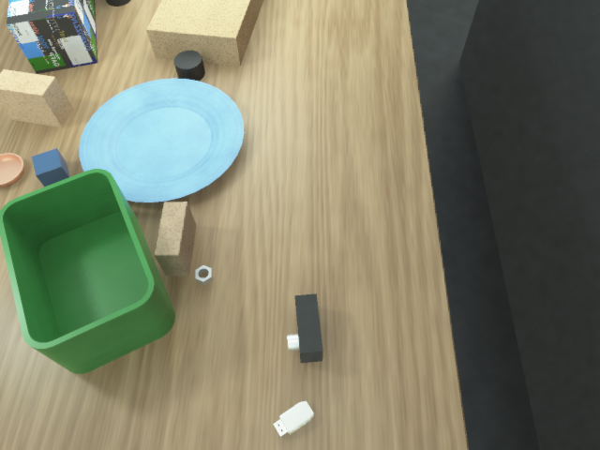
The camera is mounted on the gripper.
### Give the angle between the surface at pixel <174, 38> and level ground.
about 90°

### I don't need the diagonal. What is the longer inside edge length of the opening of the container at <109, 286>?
about 18.0 cm

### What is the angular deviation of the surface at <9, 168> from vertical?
about 90°

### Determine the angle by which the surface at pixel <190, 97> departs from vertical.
about 75°

